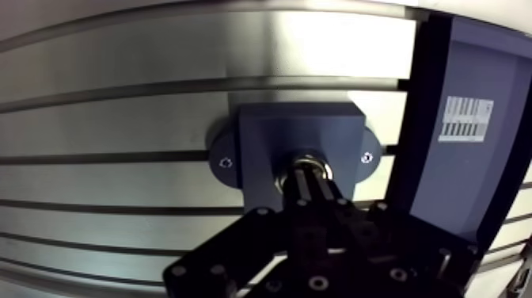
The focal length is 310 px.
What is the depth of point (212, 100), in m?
0.19
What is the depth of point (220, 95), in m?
0.19
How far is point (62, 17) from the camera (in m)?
0.16
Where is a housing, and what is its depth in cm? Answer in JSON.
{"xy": [301, 130], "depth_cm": 17.5}
